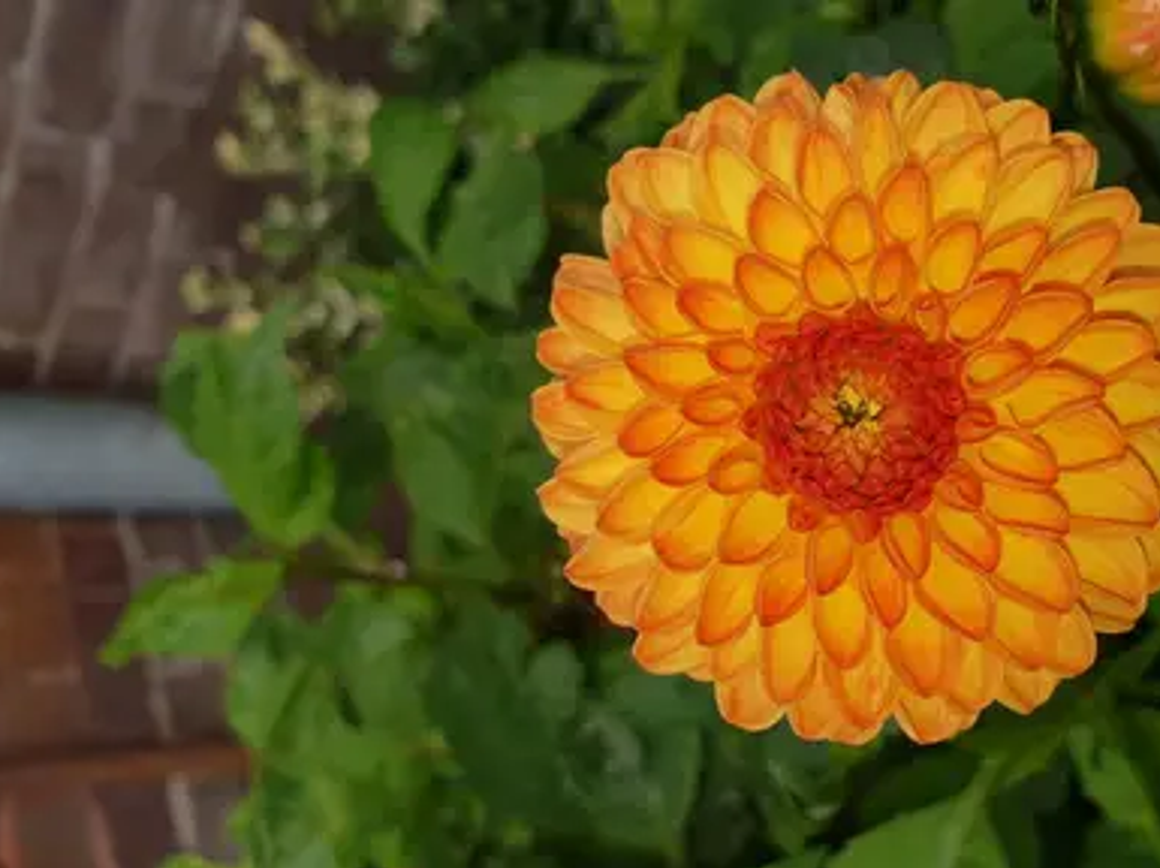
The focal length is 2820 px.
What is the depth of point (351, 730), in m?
0.638
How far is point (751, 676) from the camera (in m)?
0.449
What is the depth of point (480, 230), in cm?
61.2
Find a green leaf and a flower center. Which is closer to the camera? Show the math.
Green leaf: pixel (251, 426), depth ≈ 60.6 cm
Flower center: pixel (857, 414), depth ≈ 42.6 cm
Comparison: 42.6 < 60.6
Answer: flower center
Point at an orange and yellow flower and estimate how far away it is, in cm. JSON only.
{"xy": [872, 405], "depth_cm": 42.9}
